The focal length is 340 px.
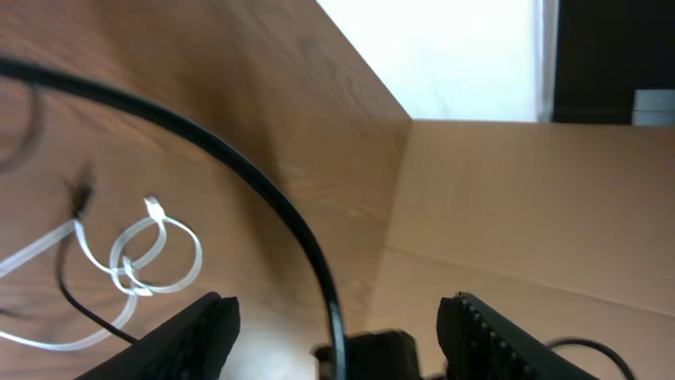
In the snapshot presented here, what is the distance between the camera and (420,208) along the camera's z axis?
3.311 feet

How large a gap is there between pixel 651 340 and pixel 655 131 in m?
0.451

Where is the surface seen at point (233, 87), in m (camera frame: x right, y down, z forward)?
(-0.155, -0.150, 0.498)

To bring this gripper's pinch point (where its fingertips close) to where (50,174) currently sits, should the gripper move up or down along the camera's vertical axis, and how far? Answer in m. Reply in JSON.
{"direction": "up", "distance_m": 0.049}

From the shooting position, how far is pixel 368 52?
29.92 inches

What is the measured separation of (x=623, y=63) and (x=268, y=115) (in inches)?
28.09

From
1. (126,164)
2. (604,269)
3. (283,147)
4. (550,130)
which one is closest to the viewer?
(126,164)

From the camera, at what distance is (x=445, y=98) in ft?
2.935

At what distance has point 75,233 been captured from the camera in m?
0.357

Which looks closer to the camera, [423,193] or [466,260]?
[466,260]

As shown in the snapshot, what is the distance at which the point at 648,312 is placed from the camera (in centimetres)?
70.9

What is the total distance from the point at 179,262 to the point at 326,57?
0.456 metres

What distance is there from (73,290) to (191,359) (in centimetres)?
38.6

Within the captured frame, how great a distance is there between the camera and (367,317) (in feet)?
3.343

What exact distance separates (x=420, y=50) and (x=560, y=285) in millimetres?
628

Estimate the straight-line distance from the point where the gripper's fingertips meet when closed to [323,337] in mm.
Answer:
799

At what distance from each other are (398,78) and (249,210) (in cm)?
51.0

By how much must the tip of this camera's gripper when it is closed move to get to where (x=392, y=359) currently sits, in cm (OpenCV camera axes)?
(2.7, 5.1, 7.5)

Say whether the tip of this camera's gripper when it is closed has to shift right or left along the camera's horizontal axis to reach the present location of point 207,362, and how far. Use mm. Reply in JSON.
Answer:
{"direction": "left", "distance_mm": 33}

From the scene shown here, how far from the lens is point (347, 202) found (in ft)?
2.713

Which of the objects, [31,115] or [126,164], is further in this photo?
[126,164]

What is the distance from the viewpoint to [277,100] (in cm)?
57.9

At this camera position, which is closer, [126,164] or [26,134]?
[26,134]

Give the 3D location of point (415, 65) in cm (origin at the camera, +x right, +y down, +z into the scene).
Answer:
(16.9, -28.0, 77.0)

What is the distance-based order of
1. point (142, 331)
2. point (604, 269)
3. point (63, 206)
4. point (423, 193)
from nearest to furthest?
point (63, 206) < point (142, 331) < point (604, 269) < point (423, 193)

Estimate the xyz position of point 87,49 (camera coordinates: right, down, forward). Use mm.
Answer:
(-255, -142, 341)

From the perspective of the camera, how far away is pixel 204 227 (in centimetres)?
49.2
